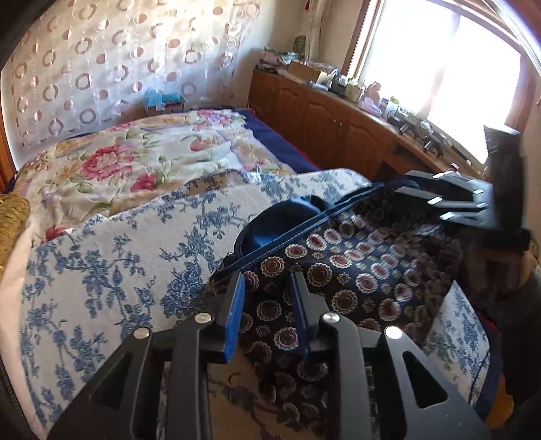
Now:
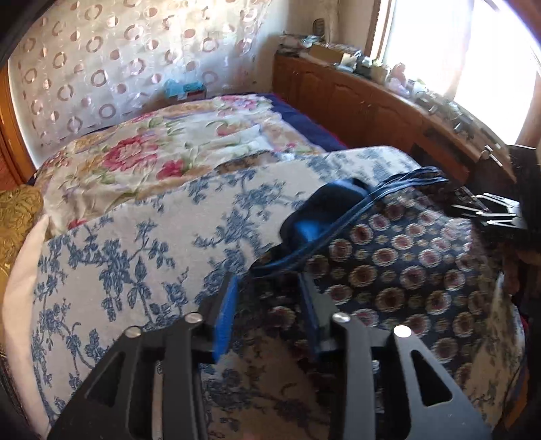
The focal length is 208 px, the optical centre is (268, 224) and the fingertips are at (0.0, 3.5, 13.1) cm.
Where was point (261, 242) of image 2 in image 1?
[214, 257]
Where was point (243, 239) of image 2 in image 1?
[200, 254]
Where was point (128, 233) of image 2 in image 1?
[107, 244]
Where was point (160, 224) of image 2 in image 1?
[133, 239]
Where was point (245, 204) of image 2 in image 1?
[203, 224]
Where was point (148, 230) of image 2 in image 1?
[124, 243]
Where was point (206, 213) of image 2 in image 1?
[171, 230]
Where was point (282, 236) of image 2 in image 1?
[236, 246]
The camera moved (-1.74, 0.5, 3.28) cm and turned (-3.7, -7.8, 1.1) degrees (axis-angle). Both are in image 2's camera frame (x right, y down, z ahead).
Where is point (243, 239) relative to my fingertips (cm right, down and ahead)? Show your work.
Match in image 1: (200, 254)
Lens distortion: too large to triangulate
Depth ~ 15.4 cm
Right of the camera = (x - centre x) * depth / focal length = (243 - 268) * 15.4 / 208 = -1.9 cm
Down from the camera = (y - centre y) * depth / focal length = (239 - 224) * 15.4 / 208 = 1.1 cm
From the fingertips = (right, down, depth) - fingertips = (-1.9, 1.1, 15.4) - (0.0, 3.5, 13.1) = (-1.9, -2.4, 2.3) cm
If I closed now, would that point be between the fingertips? no
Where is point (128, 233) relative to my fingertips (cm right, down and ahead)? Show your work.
Match in image 1: (107, 244)
Lens distortion: too large to triangulate
Depth ~ 14.5 cm
Right of the camera ~ -11.7 cm
Down from the camera ~ 0.7 cm
From the fingertips = (right, down, depth) - fingertips = (-11.7, 0.7, 14.5) - (0.0, 3.5, 13.1) = (-11.7, -2.8, 1.4) cm
If I closed now, would that point be between the fingertips? no
